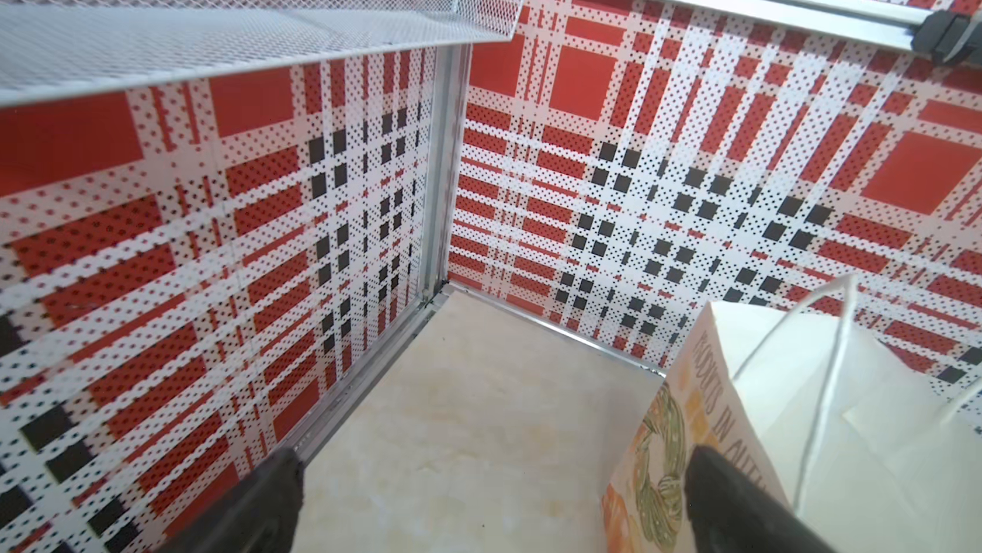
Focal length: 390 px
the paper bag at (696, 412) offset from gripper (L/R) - Right 5.3in.
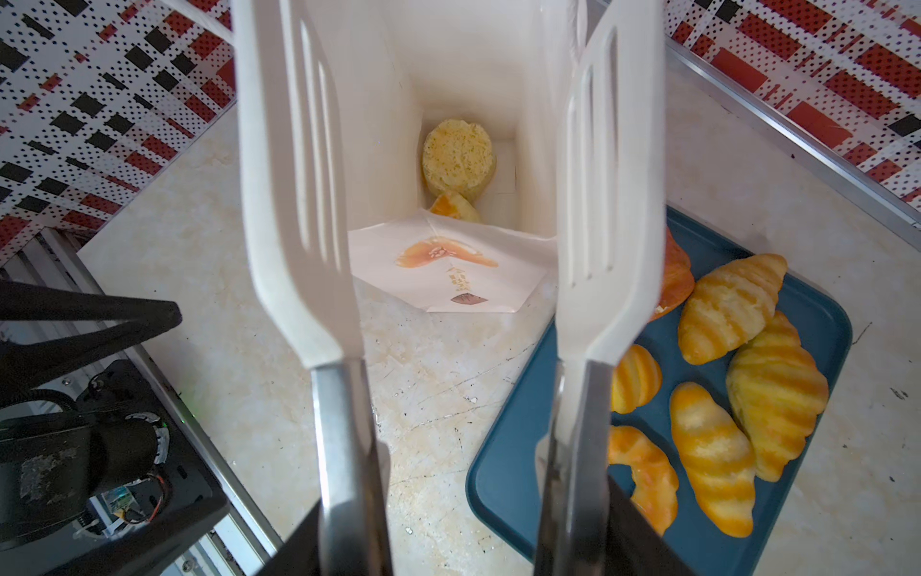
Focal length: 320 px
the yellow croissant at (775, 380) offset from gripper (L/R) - Right 11.3in.
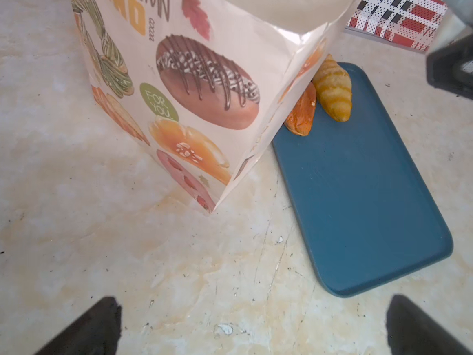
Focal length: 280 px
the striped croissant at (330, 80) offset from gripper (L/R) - Right 5.4in.
